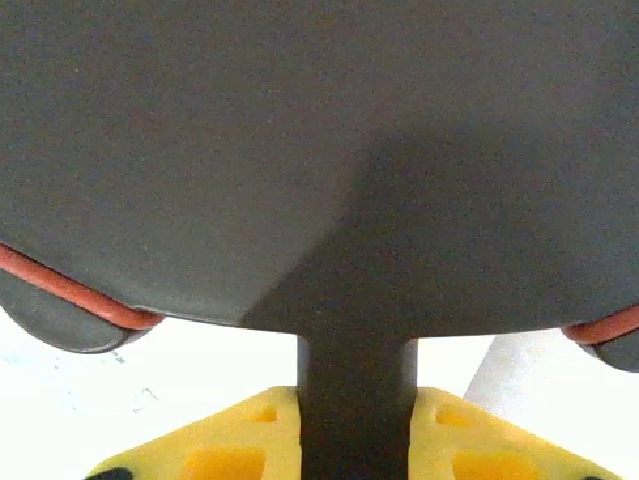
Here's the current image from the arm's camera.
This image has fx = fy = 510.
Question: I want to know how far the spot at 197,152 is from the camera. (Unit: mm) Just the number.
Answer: 68

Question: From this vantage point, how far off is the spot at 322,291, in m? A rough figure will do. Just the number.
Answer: 0.07

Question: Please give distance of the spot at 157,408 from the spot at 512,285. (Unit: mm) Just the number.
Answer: 216

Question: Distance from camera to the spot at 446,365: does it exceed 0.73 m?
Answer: No.

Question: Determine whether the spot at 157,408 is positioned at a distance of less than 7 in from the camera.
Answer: No.

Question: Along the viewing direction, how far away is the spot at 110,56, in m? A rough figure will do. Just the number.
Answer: 0.06

